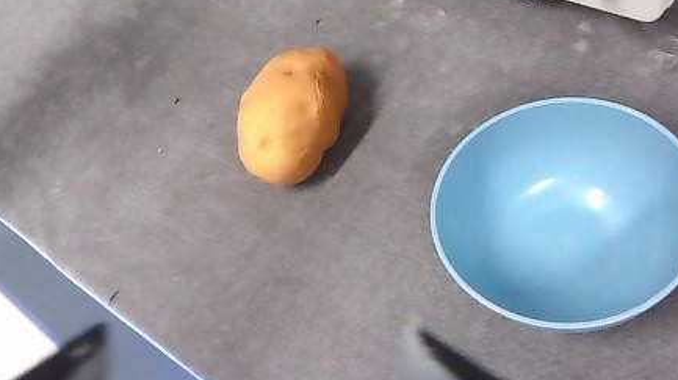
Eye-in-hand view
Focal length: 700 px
The horizontal offset in the image from the tool tip to the potato is 22 mm to the right.
Counting only the direction the gripper points, the potato is ahead of the jaw tips by 304 mm.
